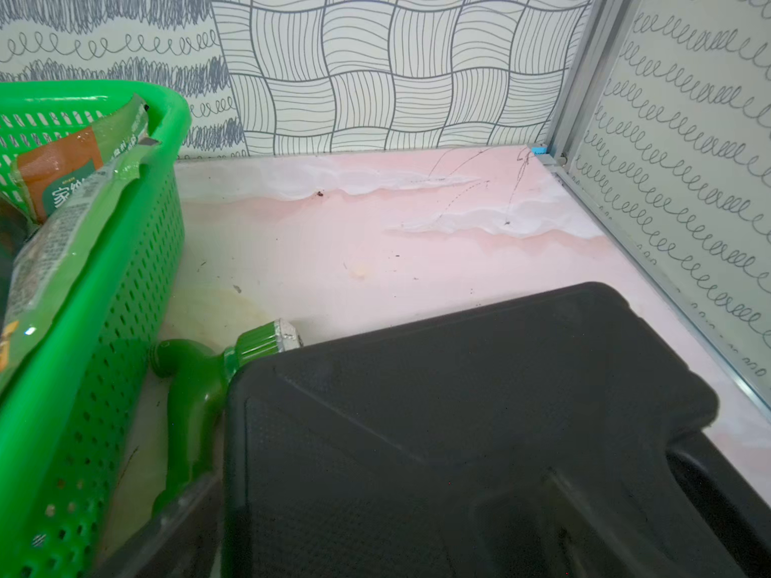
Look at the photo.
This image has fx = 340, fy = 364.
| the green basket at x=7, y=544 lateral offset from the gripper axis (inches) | left by 3.2 |
